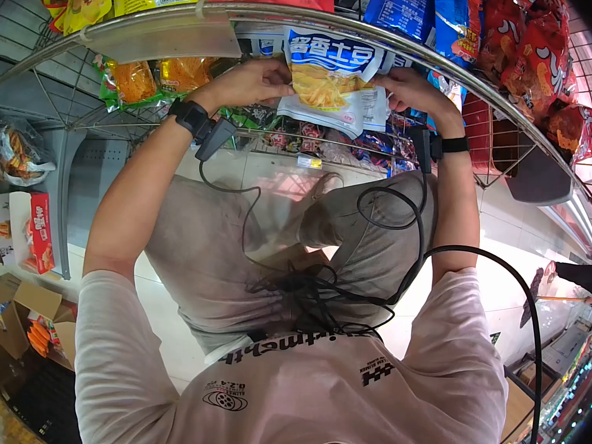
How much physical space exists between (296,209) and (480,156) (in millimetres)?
643

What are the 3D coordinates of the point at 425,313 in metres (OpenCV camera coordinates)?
(0.198, 0.137, 0.303)

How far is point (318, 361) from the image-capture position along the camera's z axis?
29.9 centimetres

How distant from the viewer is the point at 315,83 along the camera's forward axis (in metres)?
0.32

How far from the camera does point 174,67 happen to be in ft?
1.03

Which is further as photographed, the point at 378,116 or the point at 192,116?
the point at 378,116

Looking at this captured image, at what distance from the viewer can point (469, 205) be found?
11.09 inches

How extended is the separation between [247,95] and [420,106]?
0.26m

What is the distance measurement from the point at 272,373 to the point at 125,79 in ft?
1.81

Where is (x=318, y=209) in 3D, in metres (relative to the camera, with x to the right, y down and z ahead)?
(0.067, -0.037, 0.697)

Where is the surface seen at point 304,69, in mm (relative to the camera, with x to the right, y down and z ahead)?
(17, -231, 307)

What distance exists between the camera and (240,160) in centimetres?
83.2

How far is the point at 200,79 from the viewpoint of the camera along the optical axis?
34.8 cm

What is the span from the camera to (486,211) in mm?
978

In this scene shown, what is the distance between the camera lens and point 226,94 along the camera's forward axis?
0.921ft

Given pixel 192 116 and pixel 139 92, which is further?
pixel 139 92

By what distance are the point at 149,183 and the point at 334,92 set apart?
0.29 metres

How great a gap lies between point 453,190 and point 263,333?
16.28 inches

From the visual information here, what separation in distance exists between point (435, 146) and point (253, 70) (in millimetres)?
284

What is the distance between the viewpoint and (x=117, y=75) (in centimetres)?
29.5
